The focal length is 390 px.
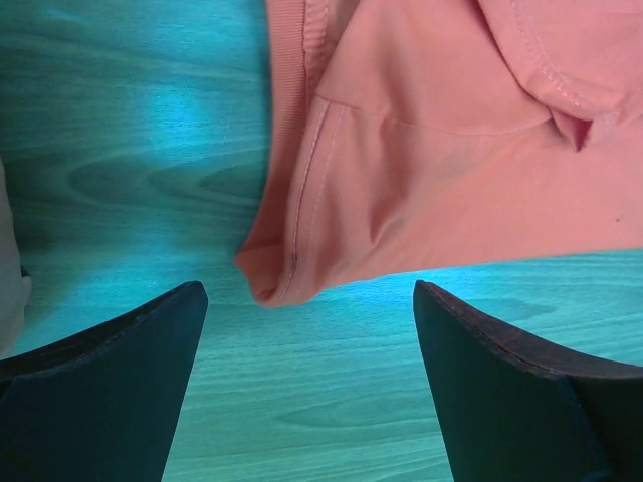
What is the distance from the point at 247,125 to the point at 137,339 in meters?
0.12

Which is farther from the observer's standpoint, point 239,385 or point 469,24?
point 239,385

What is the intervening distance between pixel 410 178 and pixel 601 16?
128 millimetres

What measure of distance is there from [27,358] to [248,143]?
5.20 inches

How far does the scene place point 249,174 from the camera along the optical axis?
19.1 cm

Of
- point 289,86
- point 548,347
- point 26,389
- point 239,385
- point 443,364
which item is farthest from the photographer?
point 239,385

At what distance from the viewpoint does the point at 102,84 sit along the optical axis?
16.6cm

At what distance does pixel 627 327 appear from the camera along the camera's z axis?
281 millimetres

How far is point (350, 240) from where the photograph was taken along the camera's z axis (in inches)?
7.24

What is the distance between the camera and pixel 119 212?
0.602ft

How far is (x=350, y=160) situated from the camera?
17.7 centimetres

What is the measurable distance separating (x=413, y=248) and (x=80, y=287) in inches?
6.75

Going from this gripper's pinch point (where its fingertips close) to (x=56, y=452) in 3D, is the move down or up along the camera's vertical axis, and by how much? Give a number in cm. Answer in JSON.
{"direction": "down", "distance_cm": 2.0}

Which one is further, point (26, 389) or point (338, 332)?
point (338, 332)

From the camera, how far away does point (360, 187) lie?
18.1cm

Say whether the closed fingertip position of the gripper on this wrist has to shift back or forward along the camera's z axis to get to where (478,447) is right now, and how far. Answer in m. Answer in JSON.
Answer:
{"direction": "back", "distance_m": 0.059}

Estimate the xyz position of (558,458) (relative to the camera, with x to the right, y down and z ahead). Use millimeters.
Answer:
(38, 35, 64)

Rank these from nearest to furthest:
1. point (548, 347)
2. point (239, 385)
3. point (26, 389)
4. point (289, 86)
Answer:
point (26, 389) → point (548, 347) → point (289, 86) → point (239, 385)

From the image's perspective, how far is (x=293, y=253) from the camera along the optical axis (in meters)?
0.18

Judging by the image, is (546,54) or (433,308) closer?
(433,308)

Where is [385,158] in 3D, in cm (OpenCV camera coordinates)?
(2.8, -4.0, 17.8)

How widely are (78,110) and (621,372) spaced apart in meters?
0.20

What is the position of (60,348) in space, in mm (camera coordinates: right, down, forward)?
(-57, 22, 84)

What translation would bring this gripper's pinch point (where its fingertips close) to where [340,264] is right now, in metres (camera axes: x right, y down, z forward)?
(0.013, -0.008, 0.037)

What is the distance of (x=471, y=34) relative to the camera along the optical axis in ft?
0.58

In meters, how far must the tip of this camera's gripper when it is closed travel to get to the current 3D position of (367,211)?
0.05

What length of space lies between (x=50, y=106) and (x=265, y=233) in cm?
10.6
